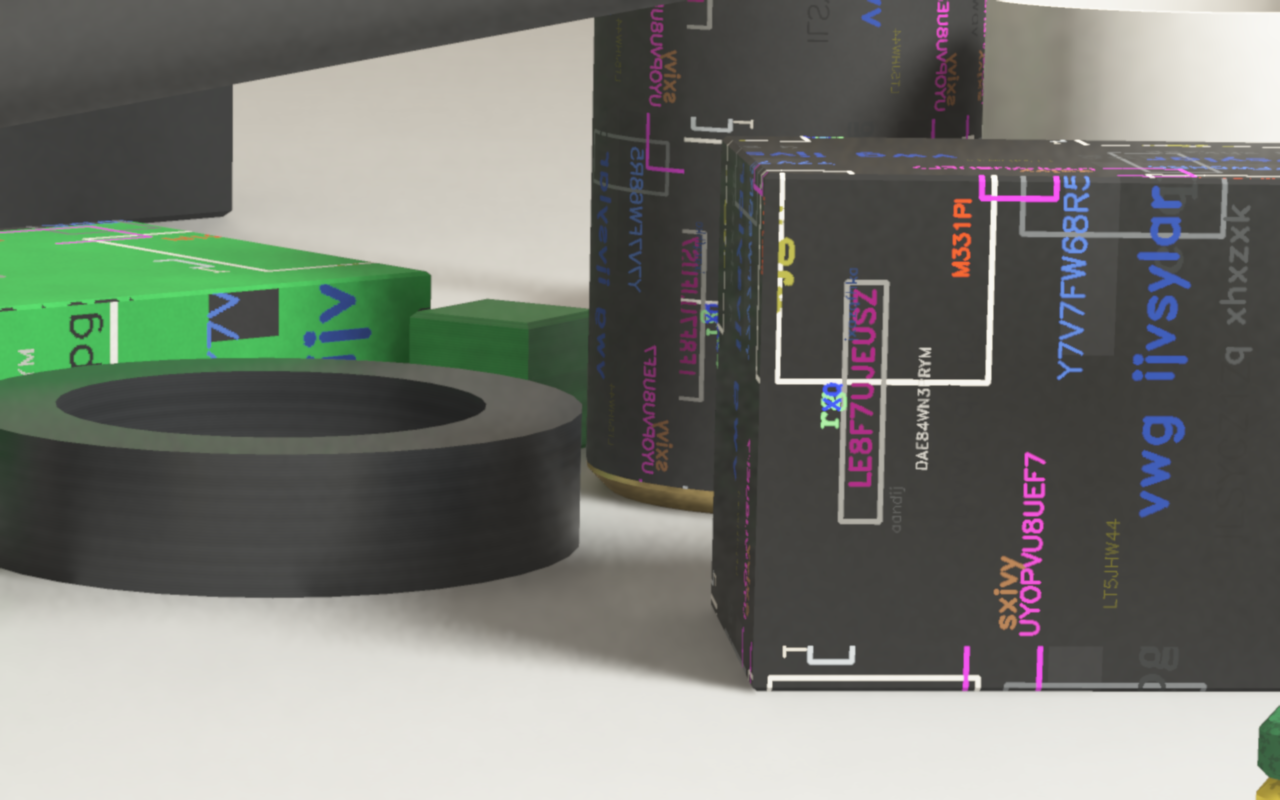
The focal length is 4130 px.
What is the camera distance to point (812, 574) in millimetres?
616

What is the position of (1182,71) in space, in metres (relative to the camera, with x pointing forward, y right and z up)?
(0.703, 0.092, 0.056)

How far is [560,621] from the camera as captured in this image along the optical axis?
66.7 cm

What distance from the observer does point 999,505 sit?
0.617 meters

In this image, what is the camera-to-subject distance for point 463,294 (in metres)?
1.070

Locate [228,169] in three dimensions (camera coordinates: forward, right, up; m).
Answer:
(1.233, -0.123, 0.069)

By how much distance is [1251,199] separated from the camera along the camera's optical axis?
2.012 feet

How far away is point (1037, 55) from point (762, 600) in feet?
0.469

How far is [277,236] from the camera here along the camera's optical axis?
1.189 m

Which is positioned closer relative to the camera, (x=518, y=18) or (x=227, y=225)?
(x=518, y=18)

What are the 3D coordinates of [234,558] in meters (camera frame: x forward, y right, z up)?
(0.679, -0.067, -0.026)

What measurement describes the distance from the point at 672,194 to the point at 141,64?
0.609 feet

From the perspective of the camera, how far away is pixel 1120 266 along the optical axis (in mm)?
613

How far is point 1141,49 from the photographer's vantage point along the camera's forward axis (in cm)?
70.4

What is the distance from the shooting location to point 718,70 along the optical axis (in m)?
0.748

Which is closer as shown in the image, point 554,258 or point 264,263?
point 264,263

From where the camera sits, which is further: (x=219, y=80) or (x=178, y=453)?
(x=178, y=453)

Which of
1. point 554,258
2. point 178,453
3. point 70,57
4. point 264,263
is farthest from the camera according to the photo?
point 554,258

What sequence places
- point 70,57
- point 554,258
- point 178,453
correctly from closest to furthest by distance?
point 70,57
point 178,453
point 554,258

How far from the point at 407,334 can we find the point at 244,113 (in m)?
0.772

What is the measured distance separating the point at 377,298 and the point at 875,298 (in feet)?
0.766

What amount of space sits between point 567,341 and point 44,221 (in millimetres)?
397

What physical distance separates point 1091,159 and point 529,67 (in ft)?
4.036
